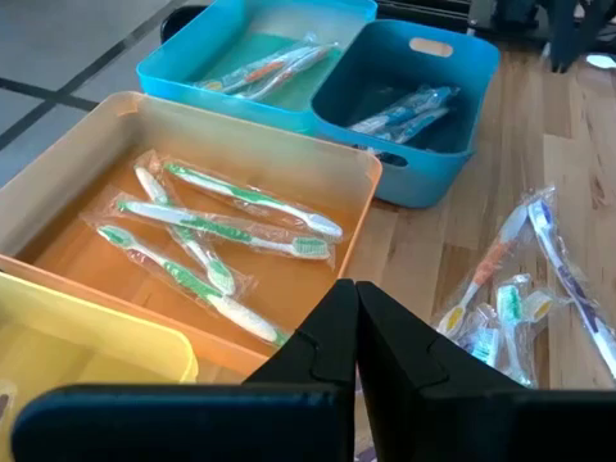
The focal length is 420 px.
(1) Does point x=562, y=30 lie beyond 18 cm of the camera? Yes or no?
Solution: Yes
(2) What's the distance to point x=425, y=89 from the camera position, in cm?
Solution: Around 46.8 cm
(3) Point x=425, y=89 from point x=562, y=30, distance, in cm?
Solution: Around 20.7 cm
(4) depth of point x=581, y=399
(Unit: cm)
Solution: Around 3.4 cm
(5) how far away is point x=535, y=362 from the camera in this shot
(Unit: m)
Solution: Around 0.291 m
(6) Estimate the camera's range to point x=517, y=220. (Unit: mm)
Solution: Around 371 mm
